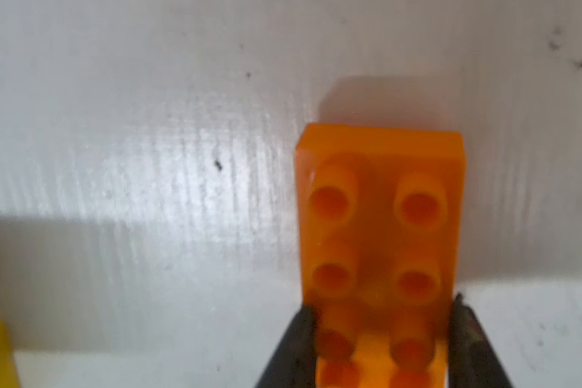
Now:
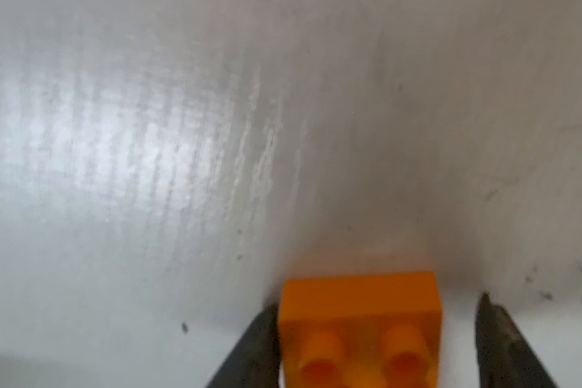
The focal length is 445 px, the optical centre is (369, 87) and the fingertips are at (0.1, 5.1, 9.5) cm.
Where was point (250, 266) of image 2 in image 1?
[259, 85]
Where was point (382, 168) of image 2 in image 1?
out of view
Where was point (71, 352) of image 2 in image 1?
[129, 208]
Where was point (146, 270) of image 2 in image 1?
[170, 103]
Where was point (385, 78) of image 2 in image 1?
out of view
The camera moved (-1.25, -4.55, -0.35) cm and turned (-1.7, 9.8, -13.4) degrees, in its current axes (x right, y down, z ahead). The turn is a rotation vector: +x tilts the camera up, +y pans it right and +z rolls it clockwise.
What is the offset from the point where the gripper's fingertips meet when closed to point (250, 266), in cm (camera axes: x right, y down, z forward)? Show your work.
In image 1: (259, 85)
Lens distortion: small
Without the rotation = (259, 85) rotated by (1.7, -9.8, 13.4) degrees = (180, 35)
Parallax in y = 35 − 266 = -231 px
Pixels from centre = 35 − 87 = -52 px
Depth = (focal length × move down − pixels from centre × move ahead) / parallax = (445 × (-4.55) − (-52) × (-0.35)) / (-231) = (-2024.75 − 18.2) / (-231) = -2042.95 / (-231) = 8.8 cm
Right of the camera ≈ -2.4 cm
Down from the camera ≈ 3.3 cm
From the fingertips = (right, down, depth) − fingertips = (-2.4, 3.3, 8.8) − (0.1, 5.1, 9.5) = (-2.5, -1.8, -0.7) cm
Is that point where the fingertips would close? no
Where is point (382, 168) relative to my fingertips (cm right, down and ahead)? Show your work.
In image 1: out of view, so can't triangulate
Depth ≈ 8.9 cm
Right of the camera = (x − centre x) × depth / focal length = (382 − 369) × 8.9 / 445 = 0.3 cm
Down from the camera = (y − centre y) × depth / focal length = (168 − 87) × 8.9 / 445 = 1.6 cm
From the fingertips = (right, down, depth) − fingertips = (0.3, 1.6, 8.9) − (0.1, 5.1, 9.5) = (0.2, -3.5, -0.6) cm
Is that point where the fingertips would close? no
